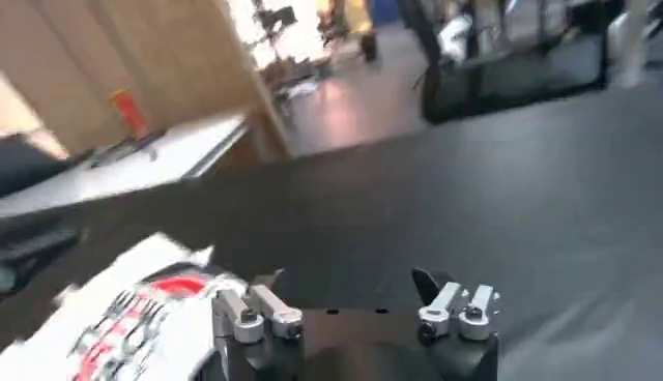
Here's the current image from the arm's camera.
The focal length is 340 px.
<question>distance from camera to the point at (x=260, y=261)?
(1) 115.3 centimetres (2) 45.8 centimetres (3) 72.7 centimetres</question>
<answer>(2) 45.8 centimetres</answer>
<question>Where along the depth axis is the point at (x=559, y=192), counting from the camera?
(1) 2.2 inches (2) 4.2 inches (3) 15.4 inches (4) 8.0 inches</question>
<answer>(3) 15.4 inches</answer>
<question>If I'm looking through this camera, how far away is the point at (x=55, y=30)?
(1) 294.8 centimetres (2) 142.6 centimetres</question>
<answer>(2) 142.6 centimetres</answer>
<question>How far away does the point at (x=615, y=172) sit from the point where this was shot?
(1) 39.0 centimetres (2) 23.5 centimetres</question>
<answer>(1) 39.0 centimetres</answer>
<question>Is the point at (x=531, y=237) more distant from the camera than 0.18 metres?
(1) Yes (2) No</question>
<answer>(1) Yes</answer>
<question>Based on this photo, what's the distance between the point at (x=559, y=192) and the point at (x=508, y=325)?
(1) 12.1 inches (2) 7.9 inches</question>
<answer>(2) 7.9 inches</answer>
